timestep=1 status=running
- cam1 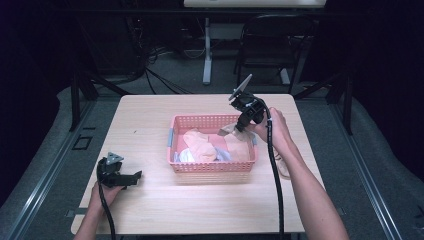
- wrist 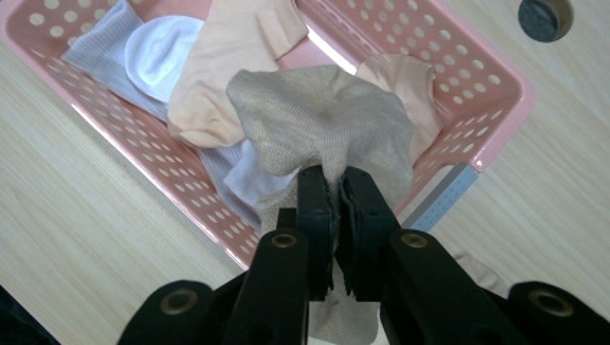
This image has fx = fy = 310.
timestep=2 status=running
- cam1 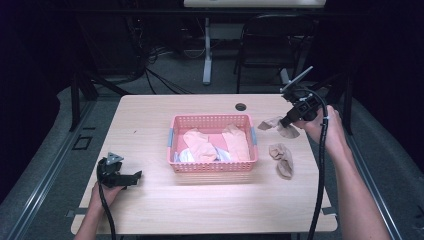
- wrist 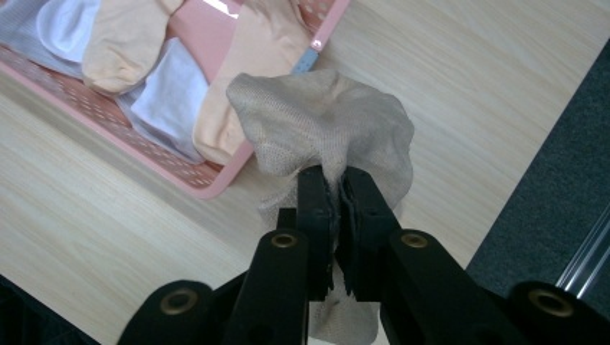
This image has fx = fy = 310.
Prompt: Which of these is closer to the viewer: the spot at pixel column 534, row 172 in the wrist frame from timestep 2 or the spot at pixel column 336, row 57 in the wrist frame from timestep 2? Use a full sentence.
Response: Of the spot at pixel column 534, row 172 in the wrist frame from timestep 2 and the spot at pixel column 336, row 57 in the wrist frame from timestep 2, the camera is closer to the spot at pixel column 336, row 57 in the wrist frame from timestep 2.

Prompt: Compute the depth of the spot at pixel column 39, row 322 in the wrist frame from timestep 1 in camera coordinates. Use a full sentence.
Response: The depth of the spot at pixel column 39, row 322 in the wrist frame from timestep 1 is 28.8 cm.

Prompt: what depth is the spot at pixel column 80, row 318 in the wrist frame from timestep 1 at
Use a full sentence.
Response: The spot at pixel column 80, row 318 in the wrist frame from timestep 1 is at a depth of 28.4 cm.

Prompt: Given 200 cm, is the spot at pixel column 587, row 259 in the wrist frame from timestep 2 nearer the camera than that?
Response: Yes

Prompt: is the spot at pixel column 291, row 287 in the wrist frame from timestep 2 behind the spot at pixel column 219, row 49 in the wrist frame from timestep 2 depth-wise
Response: No

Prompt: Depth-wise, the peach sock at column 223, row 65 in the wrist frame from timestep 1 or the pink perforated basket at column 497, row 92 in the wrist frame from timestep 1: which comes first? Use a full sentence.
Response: Between the peach sock at column 223, row 65 in the wrist frame from timestep 1 and the pink perforated basket at column 497, row 92 in the wrist frame from timestep 1, the lens is nearest to the pink perforated basket.

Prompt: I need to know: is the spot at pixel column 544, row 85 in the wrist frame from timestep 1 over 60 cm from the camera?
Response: No

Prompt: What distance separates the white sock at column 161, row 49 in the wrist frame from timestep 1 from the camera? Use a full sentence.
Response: The distance from the camera to the white sock at column 161, row 49 in the wrist frame from timestep 1 is 26.9 cm.

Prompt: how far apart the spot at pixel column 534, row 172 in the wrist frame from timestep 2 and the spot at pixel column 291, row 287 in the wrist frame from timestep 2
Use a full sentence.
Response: From the spot at pixel column 534, row 172 in the wrist frame from timestep 2 to the spot at pixel column 291, row 287 in the wrist frame from timestep 2 it is 119.1 cm.

